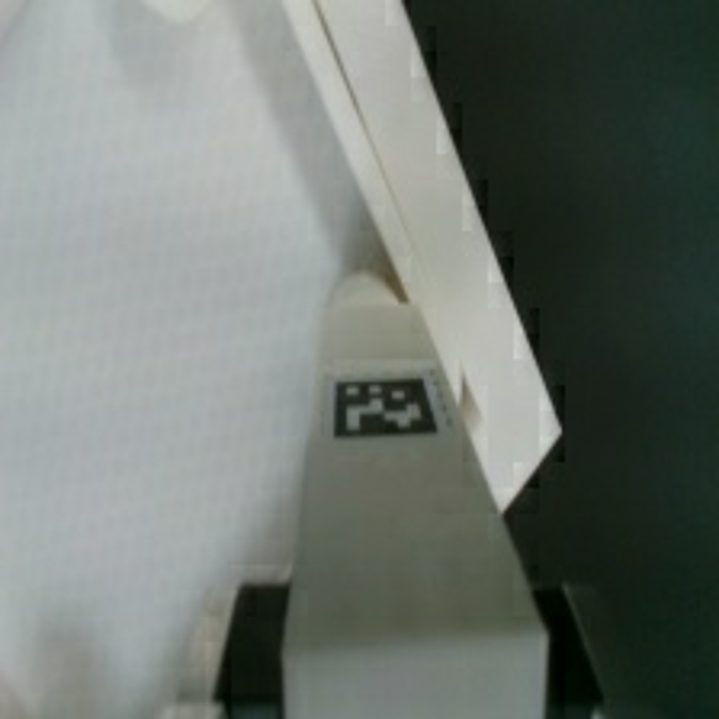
Q: the surface at x=666, y=422 or the surface at x=239, y=239 nearer to camera
A: The surface at x=239, y=239
Q: Kindly provide the distance between the surface at x=579, y=126 and the surface at x=666, y=422.
A: 79 mm
Q: I'd like to know the distance between the surface at x=678, y=56 and the surface at x=505, y=120.
A: 68 mm
Q: Distance from the surface at x=239, y=239 to the surface at x=20, y=123?
A: 74 mm
Q: I need to know if the surface at x=20, y=123 is closer than 110 mm to the camera.
A: No
Q: Estimate the distance from the camera to the surface at x=505, y=120.
A: 188 mm
